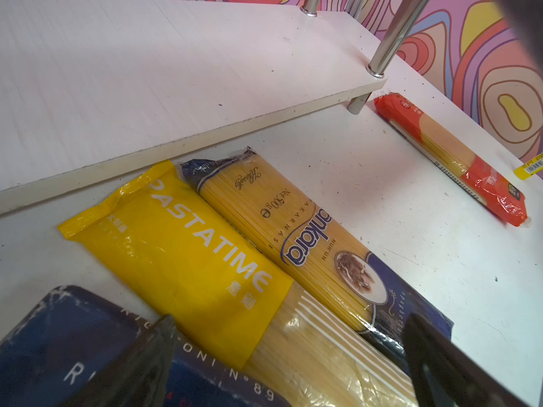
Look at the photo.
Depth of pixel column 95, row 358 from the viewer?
10.5 centimetres.
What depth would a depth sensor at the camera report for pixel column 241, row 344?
15.2 centimetres.
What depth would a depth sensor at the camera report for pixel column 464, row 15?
49.4 centimetres.
